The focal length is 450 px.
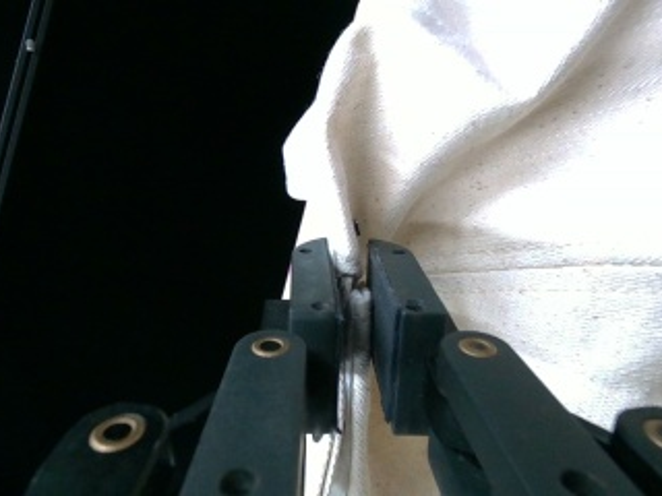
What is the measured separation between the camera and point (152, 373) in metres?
1.250

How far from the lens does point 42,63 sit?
0.998 m

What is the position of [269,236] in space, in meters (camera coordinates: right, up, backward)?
(-0.190, 0.035, -1.381)

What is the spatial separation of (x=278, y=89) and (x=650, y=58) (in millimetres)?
1245

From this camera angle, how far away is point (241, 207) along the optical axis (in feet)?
4.307

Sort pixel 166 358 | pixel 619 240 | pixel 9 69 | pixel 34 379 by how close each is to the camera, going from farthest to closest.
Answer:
pixel 166 358, pixel 34 379, pixel 9 69, pixel 619 240

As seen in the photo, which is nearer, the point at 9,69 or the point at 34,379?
the point at 9,69

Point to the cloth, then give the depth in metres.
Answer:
[574,207], 0.172 metres

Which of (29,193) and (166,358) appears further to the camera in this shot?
(166,358)

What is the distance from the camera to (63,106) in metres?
1.034

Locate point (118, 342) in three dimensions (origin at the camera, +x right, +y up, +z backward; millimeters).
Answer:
(-575, -255, -1187)

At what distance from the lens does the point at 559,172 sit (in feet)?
0.569

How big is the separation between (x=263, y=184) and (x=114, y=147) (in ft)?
1.378

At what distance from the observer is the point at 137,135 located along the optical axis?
1.131m

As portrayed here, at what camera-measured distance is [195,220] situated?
124.6cm

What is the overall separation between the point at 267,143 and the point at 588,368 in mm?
1237

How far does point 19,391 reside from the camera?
1075 mm

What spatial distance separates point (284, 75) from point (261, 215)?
1.376 feet
